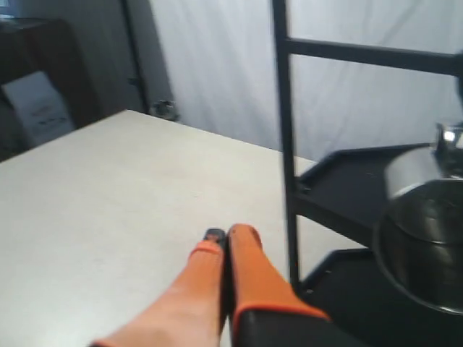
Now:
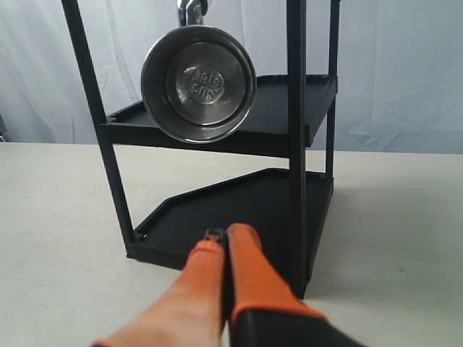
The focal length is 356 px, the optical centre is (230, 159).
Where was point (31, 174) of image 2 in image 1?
[198, 168]
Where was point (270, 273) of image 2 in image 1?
on the gripper
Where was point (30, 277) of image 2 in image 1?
hidden
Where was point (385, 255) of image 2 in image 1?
out of view
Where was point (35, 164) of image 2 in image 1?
[201, 156]
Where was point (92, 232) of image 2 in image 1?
hidden
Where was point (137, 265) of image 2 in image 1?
hidden
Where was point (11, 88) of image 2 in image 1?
[191, 72]
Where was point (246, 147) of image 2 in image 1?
out of view
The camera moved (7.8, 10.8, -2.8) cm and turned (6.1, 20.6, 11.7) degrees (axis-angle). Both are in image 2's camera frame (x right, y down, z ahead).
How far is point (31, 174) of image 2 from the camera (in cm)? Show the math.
In image 1: (198, 168)
Lens distortion: small
Without the rotation = (198, 168) rotated by (-6.1, -20.6, -11.7) degrees = (65, 231)
Parallax in y = 231 - 174 = 57 px
Pixels from centre = 231 - 159 = 72 px
Depth = (focal length * move down - pixels from centre * move ahead) / parallax = (356 * 10.8 - 72 * (-2.8)) / 57 = (3844.8 - (-201.6)) / 57 = 4046.4 / 57 = 71.0 cm
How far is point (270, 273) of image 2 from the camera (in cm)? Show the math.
In image 1: it moves with the camera, so can't triangulate
Depth ~ 8.7 cm
